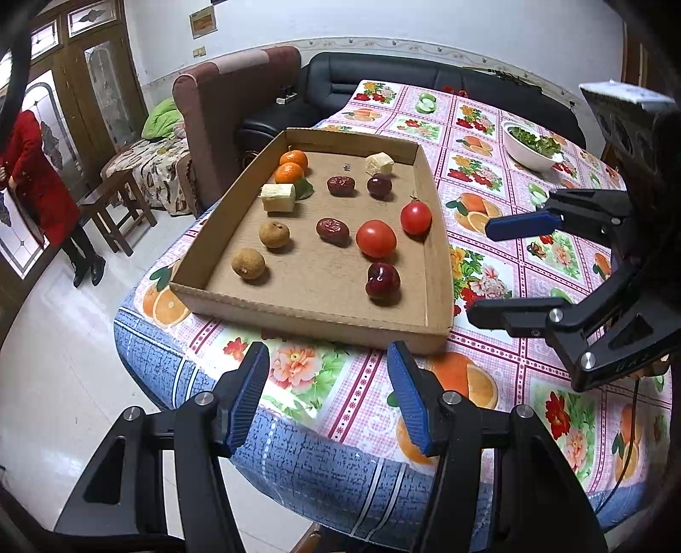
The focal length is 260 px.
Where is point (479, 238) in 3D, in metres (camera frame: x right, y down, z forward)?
(0.172, -0.046, 0.260)

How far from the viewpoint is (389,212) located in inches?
10.99

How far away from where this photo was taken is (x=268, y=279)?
22.3cm

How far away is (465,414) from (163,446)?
0.320 feet

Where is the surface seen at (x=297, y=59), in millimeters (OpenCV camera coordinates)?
(-213, -1569, 1379)

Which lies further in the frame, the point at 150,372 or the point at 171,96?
the point at 171,96

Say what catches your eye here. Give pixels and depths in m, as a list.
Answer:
- shallow cardboard tray (439, 272): 0.200 m
- brown armchair (230, 128): 1.202 m
- floral fruit-print cloth (511, 383): 0.158 m

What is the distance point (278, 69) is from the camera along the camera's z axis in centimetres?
126.9

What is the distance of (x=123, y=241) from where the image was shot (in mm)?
1335

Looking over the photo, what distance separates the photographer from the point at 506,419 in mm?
63

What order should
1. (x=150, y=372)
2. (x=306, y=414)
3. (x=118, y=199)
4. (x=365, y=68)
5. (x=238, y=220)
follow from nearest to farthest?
(x=306, y=414) < (x=150, y=372) < (x=238, y=220) < (x=365, y=68) < (x=118, y=199)

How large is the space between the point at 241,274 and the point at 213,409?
0.152 metres

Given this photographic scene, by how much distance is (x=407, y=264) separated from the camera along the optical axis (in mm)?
233

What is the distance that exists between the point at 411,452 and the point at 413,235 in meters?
0.202

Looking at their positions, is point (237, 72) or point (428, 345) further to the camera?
point (237, 72)

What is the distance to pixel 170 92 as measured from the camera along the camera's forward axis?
6.217 feet

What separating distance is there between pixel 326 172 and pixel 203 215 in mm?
170

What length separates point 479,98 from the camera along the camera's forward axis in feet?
3.394
